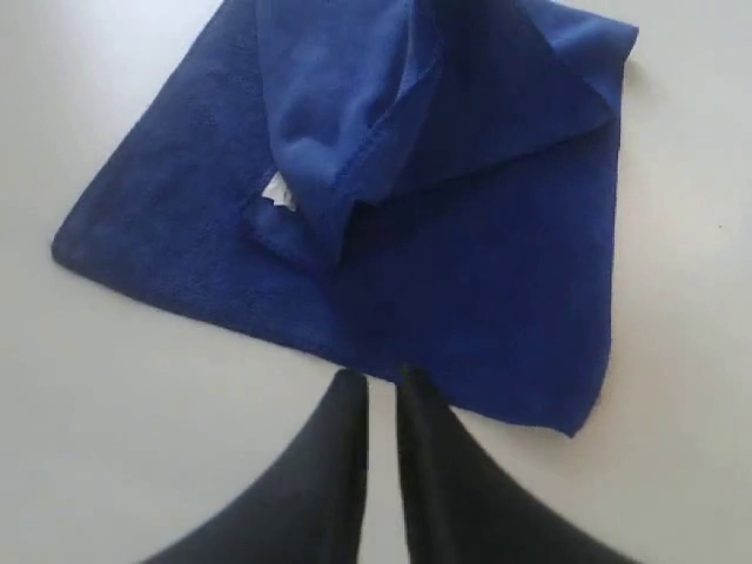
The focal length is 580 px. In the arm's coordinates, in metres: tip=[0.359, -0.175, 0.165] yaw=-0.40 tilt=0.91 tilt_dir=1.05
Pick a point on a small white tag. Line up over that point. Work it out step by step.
Small white tag: at (277, 192)
Spot straight below the gripper: (323, 510)
Error right in the image: about -0.034 m
Error up in the image: about 0.162 m
Image right, in the arm's axes = (cos(yaw), sin(yaw)) = (cos(-0.40), sin(-0.40)) = (0.921, -0.389)
Image up, in the arm's axes = (-sin(yaw), cos(yaw)) = (0.389, 0.921)
Move = error right * image right + error up * image up = -0.034 * (0.921, -0.389) + 0.162 * (0.389, 0.921) = (0.032, 0.162) m
New position = tip + move = (0.359, -0.175) + (0.032, 0.162) = (0.391, -0.013) m
Length of the move = sqrt(0.032^2 + 0.162^2) = 0.165 m
Already lined up (within 0.02 m)? 0.165 >= 0.02, so no
